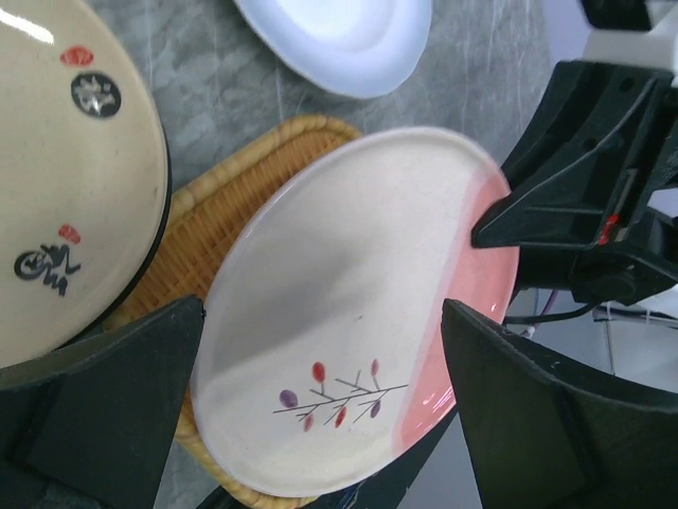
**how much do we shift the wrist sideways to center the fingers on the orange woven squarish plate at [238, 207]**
46 mm left.

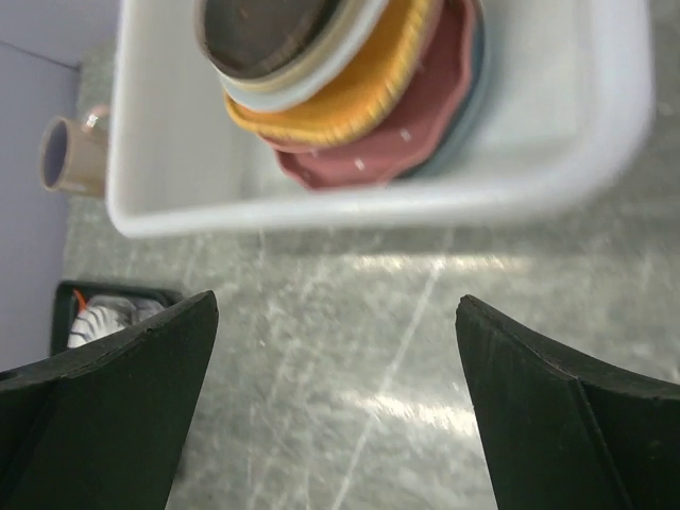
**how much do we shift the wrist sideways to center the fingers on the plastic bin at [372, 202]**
17 mm right.

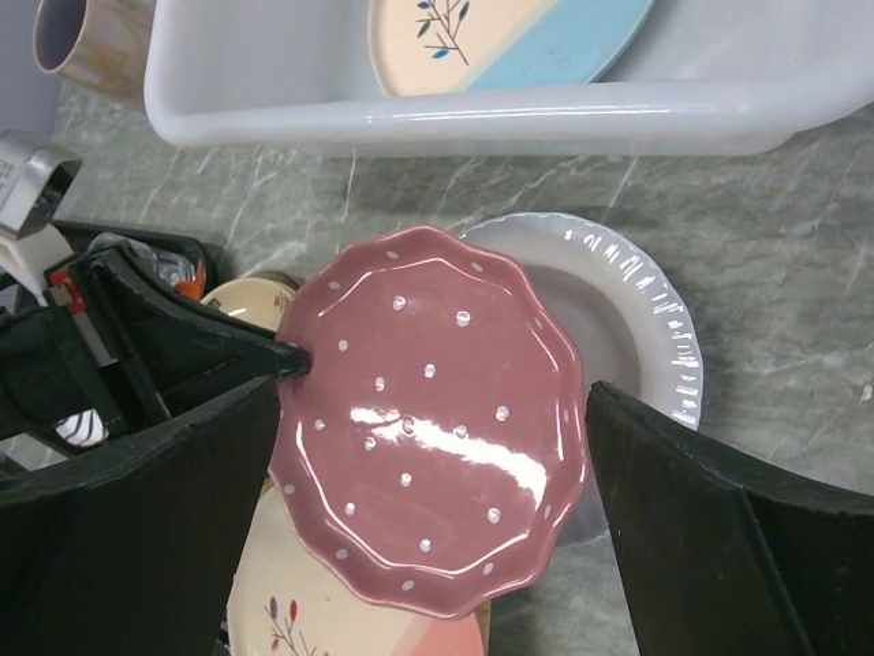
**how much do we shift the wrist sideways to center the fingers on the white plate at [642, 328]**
104 mm right.

